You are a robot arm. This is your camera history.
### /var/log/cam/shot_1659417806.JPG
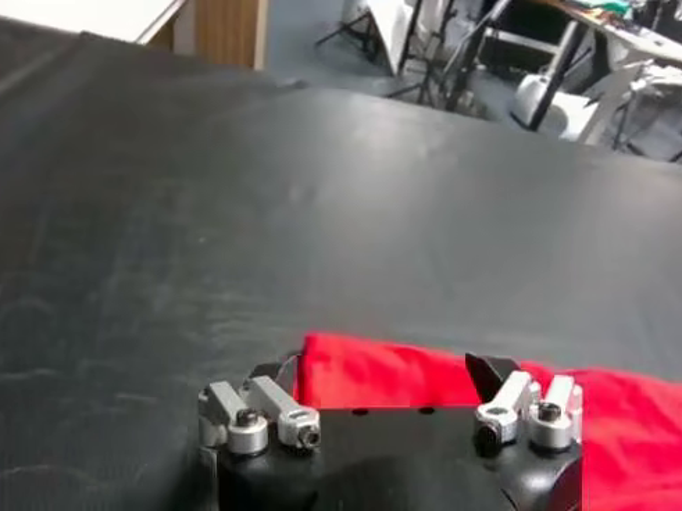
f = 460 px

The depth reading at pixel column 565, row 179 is 19 inches.
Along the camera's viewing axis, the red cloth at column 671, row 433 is 10 inches out.
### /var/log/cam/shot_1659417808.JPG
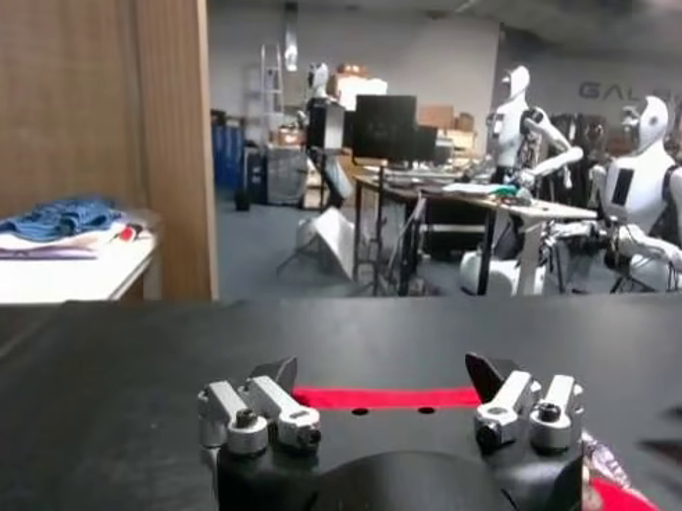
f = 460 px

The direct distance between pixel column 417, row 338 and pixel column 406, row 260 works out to 73 inches.
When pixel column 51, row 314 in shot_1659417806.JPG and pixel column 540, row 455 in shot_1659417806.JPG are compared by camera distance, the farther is pixel column 51, row 314 in shot_1659417806.JPG.
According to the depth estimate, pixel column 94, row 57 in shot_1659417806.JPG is 18 inches from the camera.
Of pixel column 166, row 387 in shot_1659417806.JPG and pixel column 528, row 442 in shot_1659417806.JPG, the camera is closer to pixel column 528, row 442 in shot_1659417806.JPG.
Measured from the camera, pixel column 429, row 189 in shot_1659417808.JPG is 91 inches away.
